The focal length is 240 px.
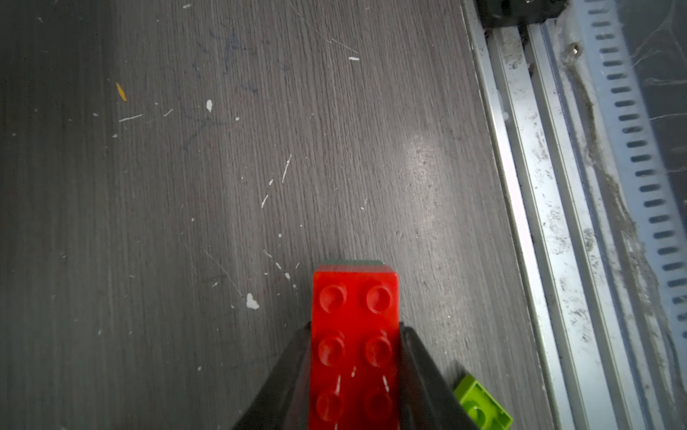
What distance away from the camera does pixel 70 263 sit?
16.0 centimetres

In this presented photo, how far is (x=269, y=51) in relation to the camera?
186 millimetres

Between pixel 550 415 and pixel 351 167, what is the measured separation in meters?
0.212

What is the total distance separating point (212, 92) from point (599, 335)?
32.7 cm

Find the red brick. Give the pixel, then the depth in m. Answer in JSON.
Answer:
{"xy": [353, 298], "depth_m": 0.077}

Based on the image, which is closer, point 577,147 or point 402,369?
point 402,369

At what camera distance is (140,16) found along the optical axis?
184mm

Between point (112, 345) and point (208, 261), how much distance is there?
7.6 centimetres

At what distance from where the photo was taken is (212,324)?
0.159 metres

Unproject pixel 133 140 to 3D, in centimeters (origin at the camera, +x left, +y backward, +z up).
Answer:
(15.6, -17.2, 4.5)

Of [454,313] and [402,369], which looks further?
[454,313]

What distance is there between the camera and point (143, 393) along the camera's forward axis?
152mm

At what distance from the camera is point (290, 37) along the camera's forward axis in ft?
0.618

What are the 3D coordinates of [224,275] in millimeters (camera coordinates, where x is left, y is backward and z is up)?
(85, -164, -43)

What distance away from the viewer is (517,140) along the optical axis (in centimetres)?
18.7

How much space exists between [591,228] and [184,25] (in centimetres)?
34.3

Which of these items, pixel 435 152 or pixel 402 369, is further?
pixel 435 152

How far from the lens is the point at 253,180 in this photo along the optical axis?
0.173m
